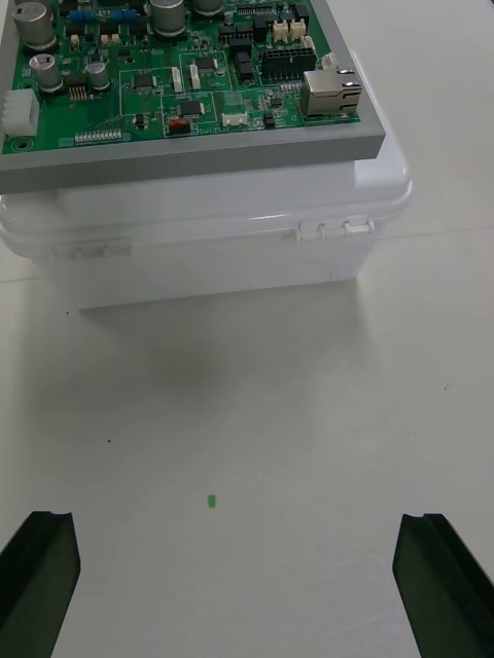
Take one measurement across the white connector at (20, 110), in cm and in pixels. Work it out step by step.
Real span ≈ 2.2 cm
Opposite edges: (20, 89), (20, 136)
Apparent span = 136 - 89 = 47 px
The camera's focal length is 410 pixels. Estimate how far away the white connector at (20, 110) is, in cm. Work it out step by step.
Depth = focal length × real span / apparent span = 410 × 2.2 / 47 = 19.2 cm
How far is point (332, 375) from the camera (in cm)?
31.0
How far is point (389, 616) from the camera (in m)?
0.24
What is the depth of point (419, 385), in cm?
30.8
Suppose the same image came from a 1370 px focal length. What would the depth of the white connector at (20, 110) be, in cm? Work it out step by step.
Depth = focal length × real span / apparent span = 1370 × 2.2 / 47 = 64.1 cm
